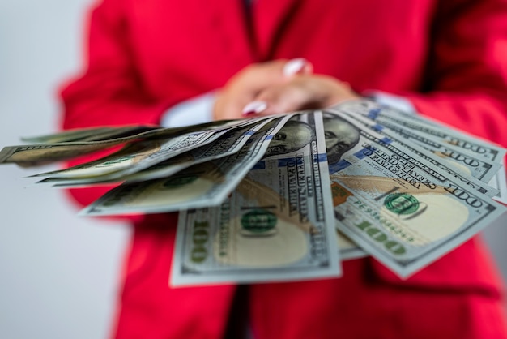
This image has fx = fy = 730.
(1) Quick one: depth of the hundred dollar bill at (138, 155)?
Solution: 35.5 cm
